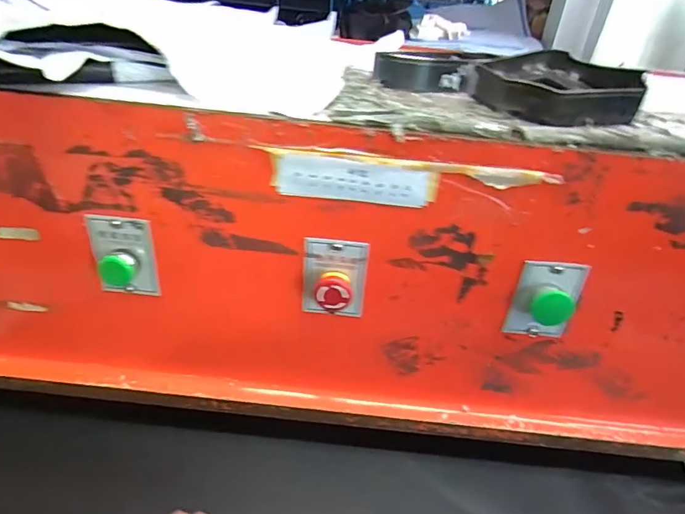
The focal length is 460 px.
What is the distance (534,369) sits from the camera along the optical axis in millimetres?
503

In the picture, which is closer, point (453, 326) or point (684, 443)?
point (453, 326)

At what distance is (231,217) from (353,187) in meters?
0.119

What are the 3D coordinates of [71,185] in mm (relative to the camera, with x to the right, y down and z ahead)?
(-252, -67, 425)

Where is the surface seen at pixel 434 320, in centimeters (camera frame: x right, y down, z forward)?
(9.7, 6.7, 48.2)

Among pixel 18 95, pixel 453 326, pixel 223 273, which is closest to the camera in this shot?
pixel 18 95

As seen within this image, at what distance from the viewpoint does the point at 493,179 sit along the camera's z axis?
391 millimetres

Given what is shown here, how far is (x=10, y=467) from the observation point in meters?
0.542

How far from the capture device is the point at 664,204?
0.380m

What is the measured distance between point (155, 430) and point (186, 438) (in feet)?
0.161

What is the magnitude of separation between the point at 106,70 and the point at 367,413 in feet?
1.483

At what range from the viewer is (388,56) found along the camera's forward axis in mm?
458

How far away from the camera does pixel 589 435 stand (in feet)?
1.734

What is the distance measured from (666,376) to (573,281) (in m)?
0.398

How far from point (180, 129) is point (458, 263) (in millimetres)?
279

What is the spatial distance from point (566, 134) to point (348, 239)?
0.207 m

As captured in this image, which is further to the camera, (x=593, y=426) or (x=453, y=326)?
(x=593, y=426)

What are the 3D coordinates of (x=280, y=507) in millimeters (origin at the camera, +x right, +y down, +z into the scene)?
(-68, 275, 502)

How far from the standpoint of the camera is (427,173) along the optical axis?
1.283 ft

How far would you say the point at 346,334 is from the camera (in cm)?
50.8

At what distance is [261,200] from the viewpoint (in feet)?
1.380

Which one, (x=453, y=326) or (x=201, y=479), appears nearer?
(x=453, y=326)

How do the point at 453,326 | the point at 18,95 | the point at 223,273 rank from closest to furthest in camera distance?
1. the point at 18,95
2. the point at 453,326
3. the point at 223,273
